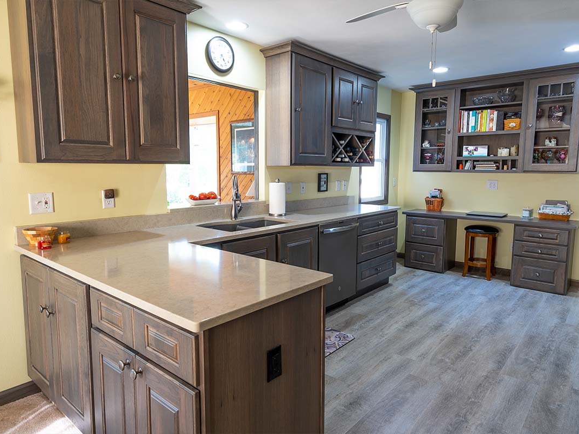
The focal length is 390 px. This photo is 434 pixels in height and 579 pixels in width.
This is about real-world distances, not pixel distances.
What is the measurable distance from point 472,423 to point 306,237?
5.52 ft

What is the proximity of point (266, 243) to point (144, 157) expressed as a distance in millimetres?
1029

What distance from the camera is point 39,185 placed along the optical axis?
2.23m

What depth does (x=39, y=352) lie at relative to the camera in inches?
82.9

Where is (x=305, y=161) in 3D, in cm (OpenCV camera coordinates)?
(15, -51, 360)

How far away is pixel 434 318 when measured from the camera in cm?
352

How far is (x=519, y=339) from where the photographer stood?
10.2 ft

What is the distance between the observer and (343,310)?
3.70 metres

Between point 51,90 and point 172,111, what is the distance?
69 cm

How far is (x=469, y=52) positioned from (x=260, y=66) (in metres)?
1.97

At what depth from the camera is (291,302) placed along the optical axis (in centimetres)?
143

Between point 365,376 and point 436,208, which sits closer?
point 365,376

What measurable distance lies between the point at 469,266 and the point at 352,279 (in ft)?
7.02

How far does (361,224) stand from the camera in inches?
153

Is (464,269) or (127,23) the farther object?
(464,269)

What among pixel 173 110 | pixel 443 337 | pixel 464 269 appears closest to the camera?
pixel 173 110

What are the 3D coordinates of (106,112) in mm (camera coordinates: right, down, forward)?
(-1002, -572, 2119)

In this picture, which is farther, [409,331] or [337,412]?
[409,331]

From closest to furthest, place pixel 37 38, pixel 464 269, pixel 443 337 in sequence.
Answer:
pixel 37 38, pixel 443 337, pixel 464 269

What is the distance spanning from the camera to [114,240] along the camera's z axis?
230 centimetres

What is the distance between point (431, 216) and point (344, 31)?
2.68m

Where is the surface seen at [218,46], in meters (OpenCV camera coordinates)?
(-0.57, -1.36, 3.09)

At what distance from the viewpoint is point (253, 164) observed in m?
4.02
